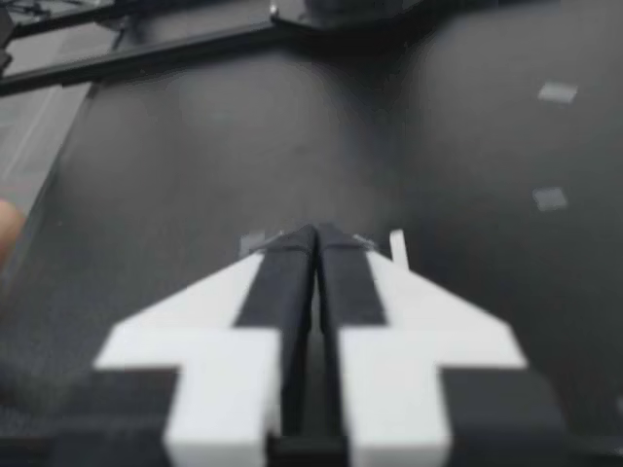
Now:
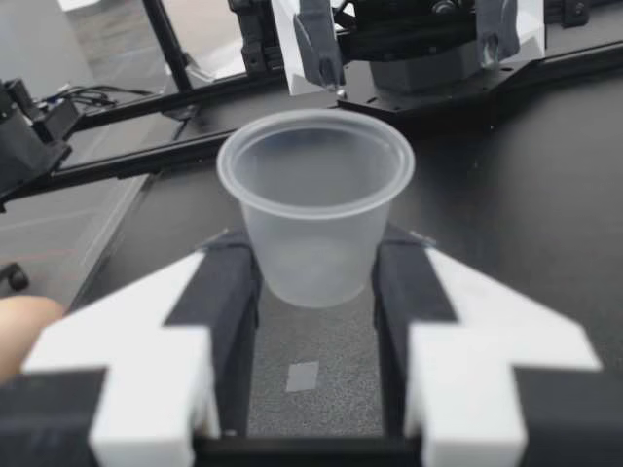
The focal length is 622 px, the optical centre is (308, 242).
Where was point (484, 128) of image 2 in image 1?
[399, 46]
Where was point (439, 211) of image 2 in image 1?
[360, 118]
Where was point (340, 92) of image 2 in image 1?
[272, 8]
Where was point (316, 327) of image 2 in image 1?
[259, 213]
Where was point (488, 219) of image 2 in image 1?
[399, 124]
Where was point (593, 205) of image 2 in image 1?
[482, 113]
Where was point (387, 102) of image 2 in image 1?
[317, 19]
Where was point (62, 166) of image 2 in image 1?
[6, 74]
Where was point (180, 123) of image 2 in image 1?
[117, 33]
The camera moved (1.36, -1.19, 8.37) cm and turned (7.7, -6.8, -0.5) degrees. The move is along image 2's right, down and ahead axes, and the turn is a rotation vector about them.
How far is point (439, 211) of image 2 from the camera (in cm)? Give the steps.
Same point in image 1: (360, 118)
Lens distortion: small
Corrected for the turn = (360, 118) rotated by (-7.7, 6.8, 0.5) degrees = (435, 203)
Shift in y = 203 − 211 = -8 px, too small to triangulate
Depth by eye ≈ 45.2 cm
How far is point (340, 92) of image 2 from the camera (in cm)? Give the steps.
Same point in image 1: (272, 8)
Lens distortion: small
Corrected for the turn = (272, 8) rotated by (-7.7, 6.8, 0.5) degrees = (348, 99)
Shift in x = 348 − 340 = 8 px, too small to triangulate
Depth by eye ≈ 61.1 cm
